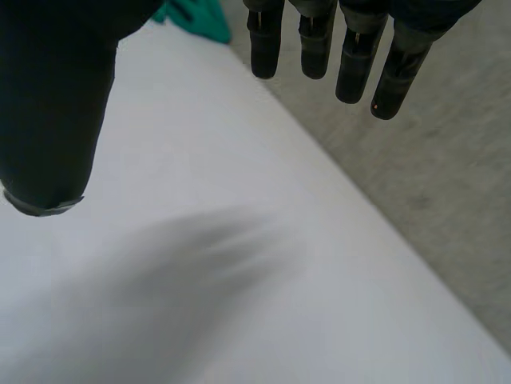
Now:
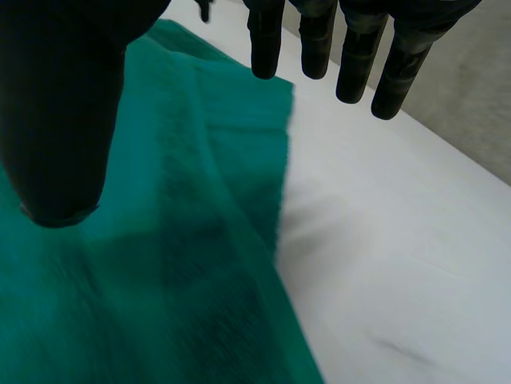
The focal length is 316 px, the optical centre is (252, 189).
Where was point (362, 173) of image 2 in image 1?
[236, 202]
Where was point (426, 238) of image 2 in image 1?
[281, 276]
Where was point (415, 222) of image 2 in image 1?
[275, 258]
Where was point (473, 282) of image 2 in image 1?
[312, 325]
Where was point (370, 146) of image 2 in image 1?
[258, 174]
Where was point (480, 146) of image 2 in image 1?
[371, 184]
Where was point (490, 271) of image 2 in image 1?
[335, 312]
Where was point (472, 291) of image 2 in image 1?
[307, 334]
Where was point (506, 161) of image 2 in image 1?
[390, 201]
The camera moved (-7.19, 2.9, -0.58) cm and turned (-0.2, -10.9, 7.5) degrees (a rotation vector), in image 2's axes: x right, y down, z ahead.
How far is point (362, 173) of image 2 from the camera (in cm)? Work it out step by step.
Match in image 1: (236, 202)
Lens distortion: small
Without the rotation = (236, 202) rotated by (0.2, 10.9, -7.5) degrees = (298, 199)
Shift in x = 298 - 362 = -64 px
Pixels from centre = 298 - 252 = 46 px
Depth = (focal length * move right - pixels from centre * move ahead) / shift = (316 * (-7.19) - 46 * (-0.58)) / (-64) = (-2272.04 - (-26.68)) / (-64) = -2245.36 / (-64) = 35.1 cm
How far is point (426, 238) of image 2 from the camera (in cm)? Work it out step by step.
Match in image 1: (281, 276)
Lens distortion: small
Without the rotation = (281, 276) rotated by (0.2, 10.9, -7.5) degrees = (355, 270)
Shift in x = 355 - 426 = -71 px
Pixels from centre = 355 - 252 = 103 px
Depth = (focal length * move right - pixels from centre * move ahead) / shift = (316 * (-7.19) - 103 * (-0.58)) / (-71) = (-2272.04 - (-59.74)) / (-71) = -2212.3 / (-71) = 31.2 cm
